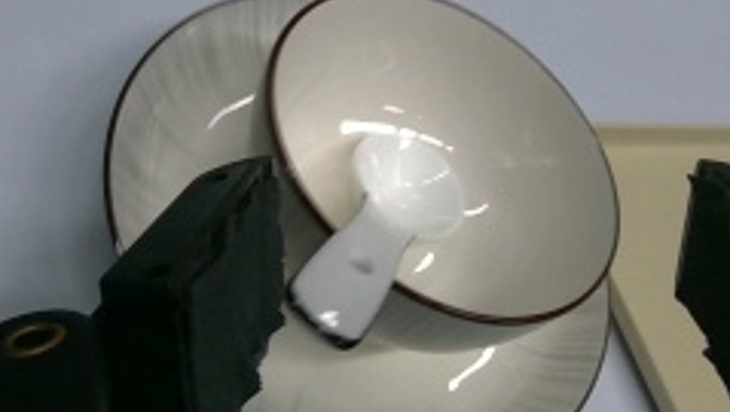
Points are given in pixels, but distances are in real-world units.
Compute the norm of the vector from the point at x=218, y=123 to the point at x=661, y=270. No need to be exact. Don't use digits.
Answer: Twenty-two centimetres.
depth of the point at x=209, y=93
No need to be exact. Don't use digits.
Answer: Twenty-three centimetres.
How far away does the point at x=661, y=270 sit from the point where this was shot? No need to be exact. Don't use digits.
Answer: Thirty-one centimetres.
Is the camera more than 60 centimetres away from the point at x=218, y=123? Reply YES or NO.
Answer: NO.
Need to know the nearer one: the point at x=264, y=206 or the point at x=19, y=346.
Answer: The point at x=19, y=346.
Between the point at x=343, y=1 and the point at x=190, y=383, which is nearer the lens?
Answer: The point at x=190, y=383.
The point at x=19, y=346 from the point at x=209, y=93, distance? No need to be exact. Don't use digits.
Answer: Seventeen centimetres.
